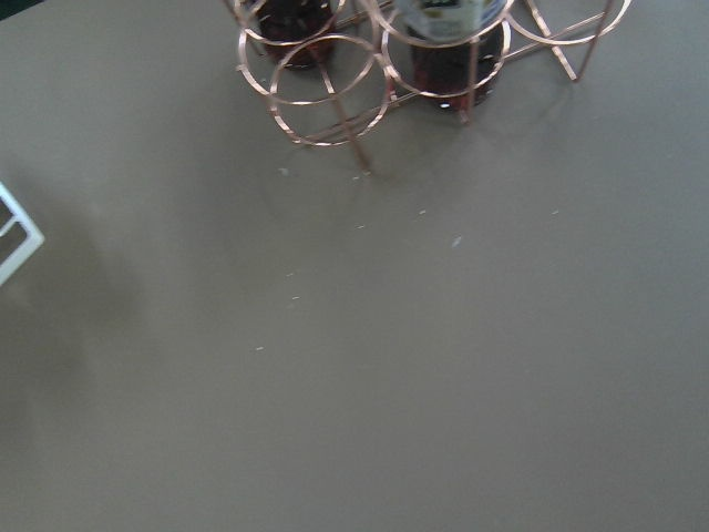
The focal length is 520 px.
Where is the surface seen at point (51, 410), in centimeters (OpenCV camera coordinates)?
(-23.5, 11.0, 39.8)

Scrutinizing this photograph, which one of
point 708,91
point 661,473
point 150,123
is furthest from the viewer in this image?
point 150,123

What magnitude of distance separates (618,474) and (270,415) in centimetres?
23.2

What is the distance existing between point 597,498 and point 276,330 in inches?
9.42

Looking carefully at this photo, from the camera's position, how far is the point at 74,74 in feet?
1.536

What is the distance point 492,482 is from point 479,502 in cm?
1.5

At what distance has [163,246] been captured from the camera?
0.413m

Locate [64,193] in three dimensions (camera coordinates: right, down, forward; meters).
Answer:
(-0.249, -0.065, 0.441)

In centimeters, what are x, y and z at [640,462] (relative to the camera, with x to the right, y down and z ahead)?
(17.9, 12.2, 32.2)

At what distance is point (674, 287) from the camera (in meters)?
0.342

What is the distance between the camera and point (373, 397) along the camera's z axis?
1.179 ft

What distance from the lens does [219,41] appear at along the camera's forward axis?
450 millimetres

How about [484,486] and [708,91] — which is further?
[708,91]

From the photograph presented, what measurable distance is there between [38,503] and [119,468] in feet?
0.229

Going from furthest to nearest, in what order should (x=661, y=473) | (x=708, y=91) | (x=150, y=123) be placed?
(x=150, y=123), (x=708, y=91), (x=661, y=473)

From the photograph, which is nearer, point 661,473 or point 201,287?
point 661,473

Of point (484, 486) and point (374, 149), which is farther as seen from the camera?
point (374, 149)

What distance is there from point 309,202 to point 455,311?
0.458ft

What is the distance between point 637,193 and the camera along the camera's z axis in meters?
0.360

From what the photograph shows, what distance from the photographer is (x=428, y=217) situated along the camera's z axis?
0.383 m

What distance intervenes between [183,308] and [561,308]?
0.277 m

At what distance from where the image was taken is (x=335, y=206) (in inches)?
15.62

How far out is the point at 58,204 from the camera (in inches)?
17.30
